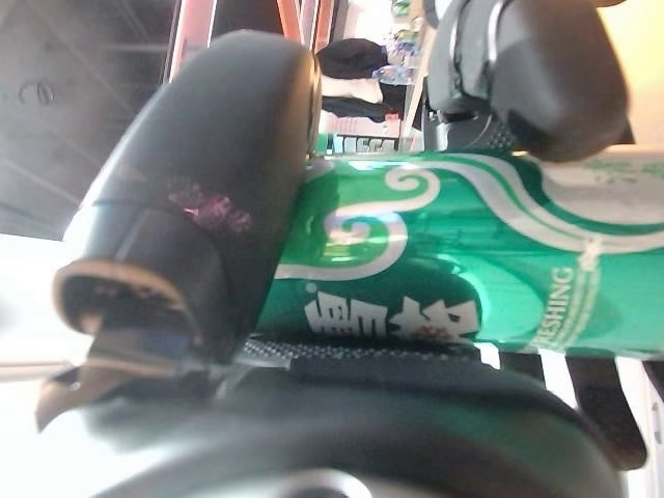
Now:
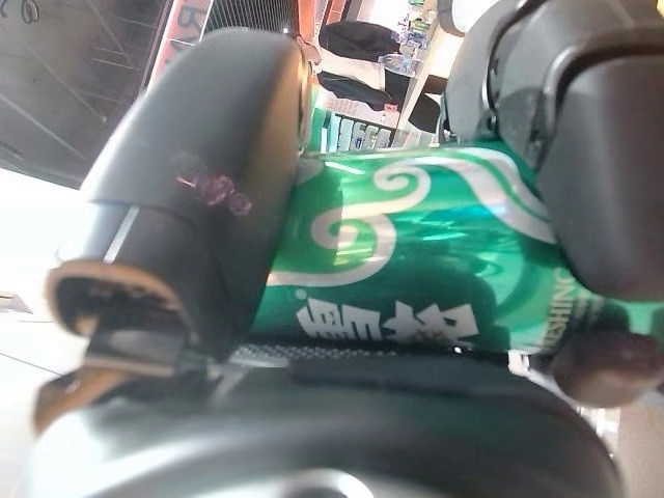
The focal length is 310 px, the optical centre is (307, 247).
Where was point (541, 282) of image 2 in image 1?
moved
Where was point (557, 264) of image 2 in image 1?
moved
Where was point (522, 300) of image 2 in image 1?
moved
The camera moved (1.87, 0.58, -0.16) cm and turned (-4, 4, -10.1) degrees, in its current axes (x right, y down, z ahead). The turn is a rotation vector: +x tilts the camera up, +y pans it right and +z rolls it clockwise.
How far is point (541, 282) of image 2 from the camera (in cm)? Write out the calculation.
Match in image 1: it moved, so can't triangulate
Estimated depth: about 6.2 cm
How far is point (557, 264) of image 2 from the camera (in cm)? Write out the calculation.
Match in image 1: it moved, so can't triangulate
Estimated depth: about 6.2 cm
